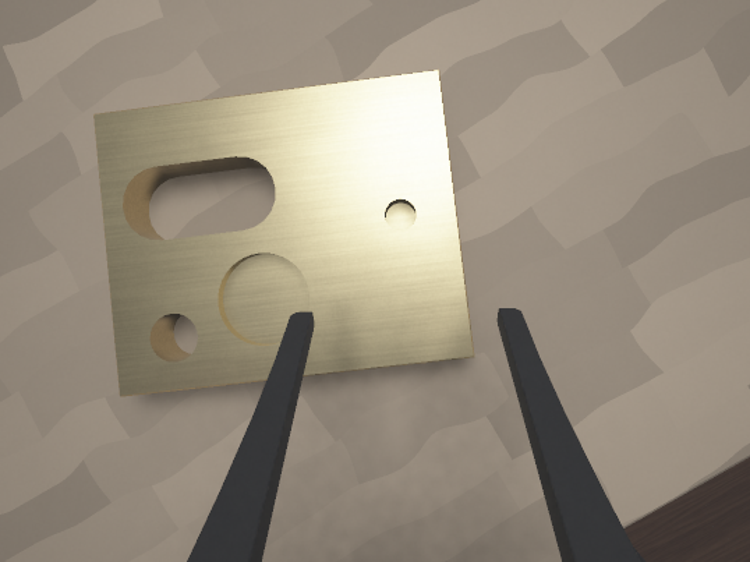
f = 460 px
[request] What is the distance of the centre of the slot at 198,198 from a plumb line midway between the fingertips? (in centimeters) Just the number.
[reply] 7.9
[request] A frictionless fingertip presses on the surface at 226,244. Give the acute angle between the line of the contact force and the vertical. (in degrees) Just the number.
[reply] 0
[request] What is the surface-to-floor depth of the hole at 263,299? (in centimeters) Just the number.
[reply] 0.4
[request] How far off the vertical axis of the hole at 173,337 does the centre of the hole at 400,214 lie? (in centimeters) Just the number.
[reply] 8.7
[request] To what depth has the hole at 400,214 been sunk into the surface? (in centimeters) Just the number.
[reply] 0.8
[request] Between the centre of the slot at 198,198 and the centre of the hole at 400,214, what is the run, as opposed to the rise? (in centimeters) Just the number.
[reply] 6.9
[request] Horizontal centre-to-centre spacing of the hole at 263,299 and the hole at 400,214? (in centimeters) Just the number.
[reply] 5.4
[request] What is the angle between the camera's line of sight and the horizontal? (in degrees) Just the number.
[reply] 86
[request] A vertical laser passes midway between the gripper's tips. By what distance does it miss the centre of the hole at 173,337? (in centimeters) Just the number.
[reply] 7.8
